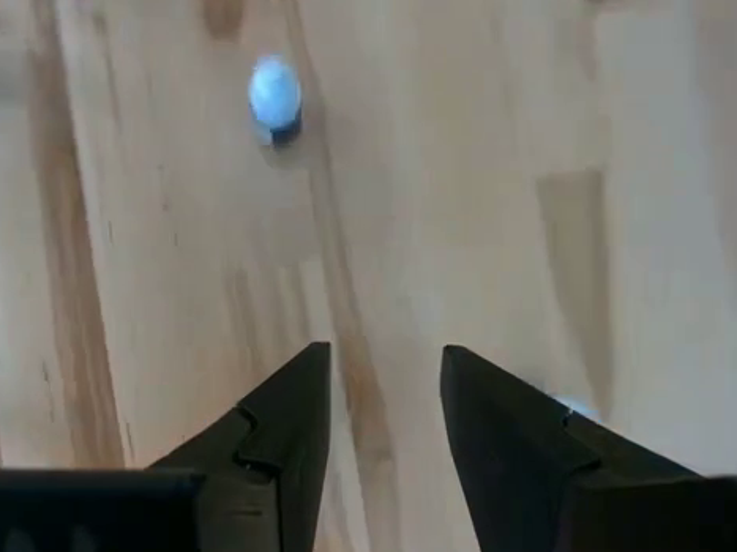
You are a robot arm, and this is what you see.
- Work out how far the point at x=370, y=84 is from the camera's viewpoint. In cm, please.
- Around 22.3 centimeters
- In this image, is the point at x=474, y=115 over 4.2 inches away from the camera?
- Yes
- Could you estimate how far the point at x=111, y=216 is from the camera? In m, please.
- Around 0.202 meters
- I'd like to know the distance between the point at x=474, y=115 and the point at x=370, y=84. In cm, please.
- Around 4.8 centimeters
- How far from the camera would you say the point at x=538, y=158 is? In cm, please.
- Around 23.1 centimeters
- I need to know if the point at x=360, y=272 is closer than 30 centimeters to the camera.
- Yes
